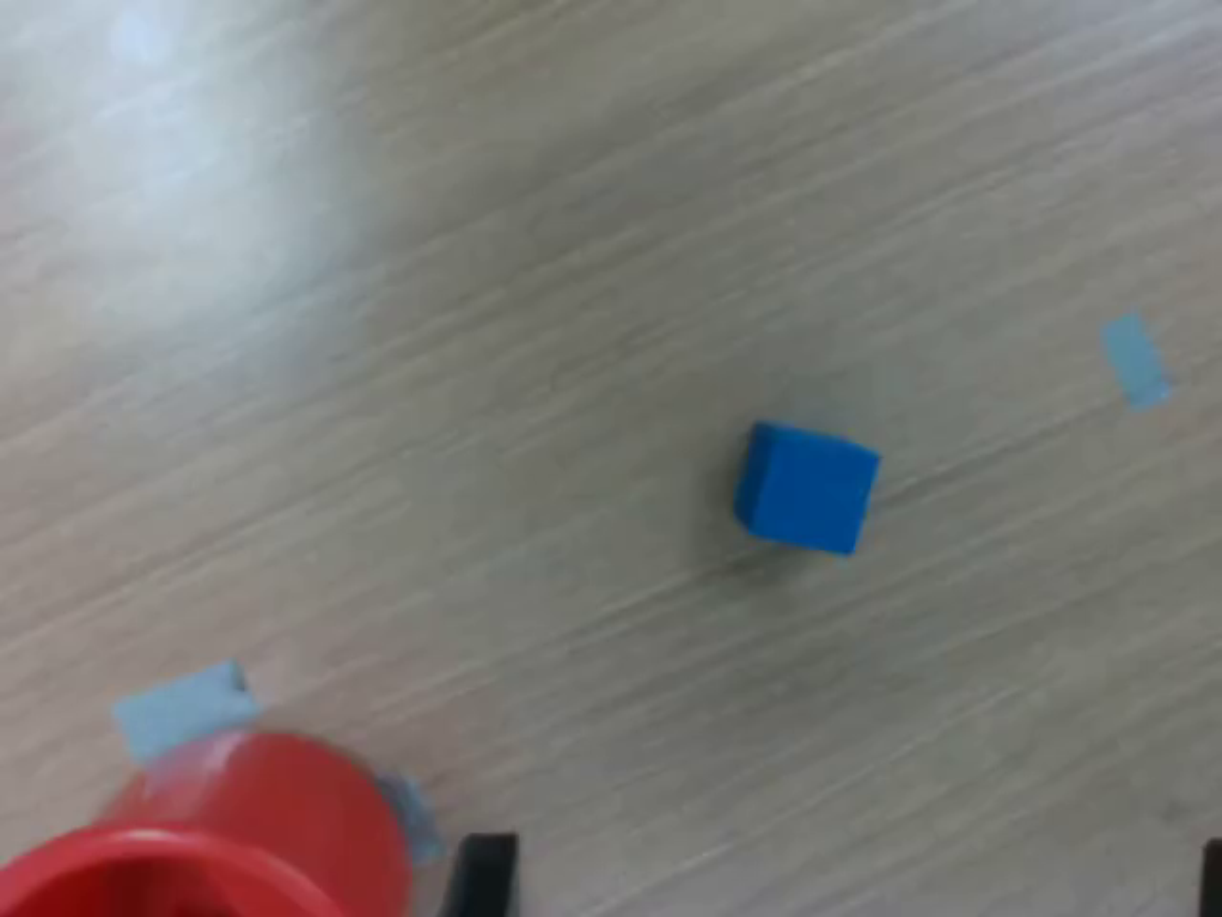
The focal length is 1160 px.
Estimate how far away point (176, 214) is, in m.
0.280
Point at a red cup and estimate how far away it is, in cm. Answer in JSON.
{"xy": [243, 822], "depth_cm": 23.8}
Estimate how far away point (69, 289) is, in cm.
28.2
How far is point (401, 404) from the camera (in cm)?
28.9
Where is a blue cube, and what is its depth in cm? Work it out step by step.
Pixel: (808, 482)
Edge pixels: (743, 473), (867, 505)
Size in the image = √((867 - 743)² + (505 - 473)²) = 128 px
Physical size ≈ 3.1 cm
Depth = focal length · physical size / size in the image = 1160 · 3.1 / 128 = 28.1 cm
